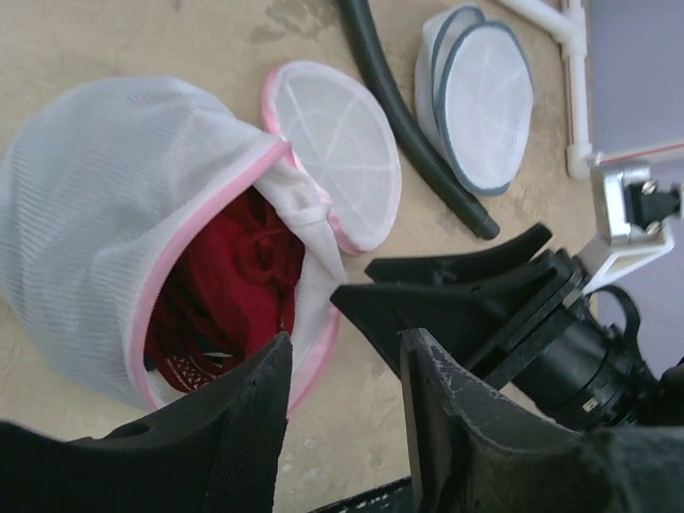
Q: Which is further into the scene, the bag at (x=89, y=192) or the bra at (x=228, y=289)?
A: The bra
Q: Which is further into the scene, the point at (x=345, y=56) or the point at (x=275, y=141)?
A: The point at (x=345, y=56)
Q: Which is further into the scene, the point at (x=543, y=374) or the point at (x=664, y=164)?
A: The point at (x=664, y=164)
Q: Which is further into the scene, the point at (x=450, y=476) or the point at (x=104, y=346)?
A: The point at (x=104, y=346)
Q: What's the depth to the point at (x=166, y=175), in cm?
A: 19.7 cm
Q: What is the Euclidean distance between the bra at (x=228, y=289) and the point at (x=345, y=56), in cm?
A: 25.7 cm
